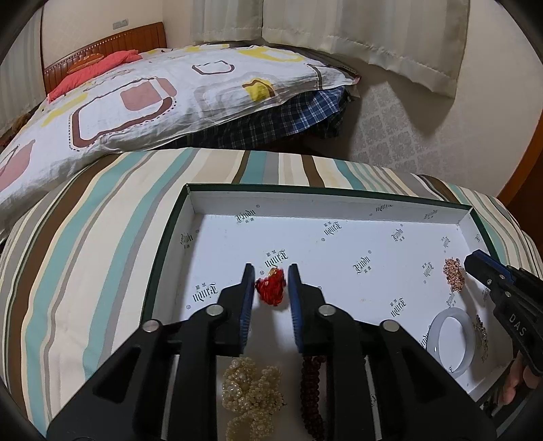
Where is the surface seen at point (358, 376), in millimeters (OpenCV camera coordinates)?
(23, 42, 41)

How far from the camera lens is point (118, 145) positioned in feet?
0.952

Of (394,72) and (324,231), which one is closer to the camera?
(324,231)

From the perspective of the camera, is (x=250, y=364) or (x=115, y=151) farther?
(x=115, y=151)

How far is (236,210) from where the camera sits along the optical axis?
181 mm

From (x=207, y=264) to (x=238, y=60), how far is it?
0.662 metres

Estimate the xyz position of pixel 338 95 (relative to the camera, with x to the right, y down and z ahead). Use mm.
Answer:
(216, -395, 564)

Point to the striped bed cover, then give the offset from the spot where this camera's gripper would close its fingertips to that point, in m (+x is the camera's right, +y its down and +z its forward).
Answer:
(101,237), offset (-0.169, -0.016, 0.026)

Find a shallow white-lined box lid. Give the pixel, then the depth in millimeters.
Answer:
(218, 244), 165 millimeters

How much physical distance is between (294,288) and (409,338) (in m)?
0.056

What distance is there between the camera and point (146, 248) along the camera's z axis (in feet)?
0.516

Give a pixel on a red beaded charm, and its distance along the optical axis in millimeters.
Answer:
(269,286), 121 millimeters

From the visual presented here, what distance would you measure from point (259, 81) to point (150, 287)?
21.35 inches

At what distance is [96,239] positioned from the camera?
0.507 feet

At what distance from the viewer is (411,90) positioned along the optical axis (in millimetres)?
519

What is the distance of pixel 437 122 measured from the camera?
512 millimetres

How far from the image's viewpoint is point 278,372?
10.0 centimetres

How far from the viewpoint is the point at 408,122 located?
607 mm

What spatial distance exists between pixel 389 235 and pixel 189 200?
0.616ft

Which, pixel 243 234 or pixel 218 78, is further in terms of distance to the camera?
pixel 218 78
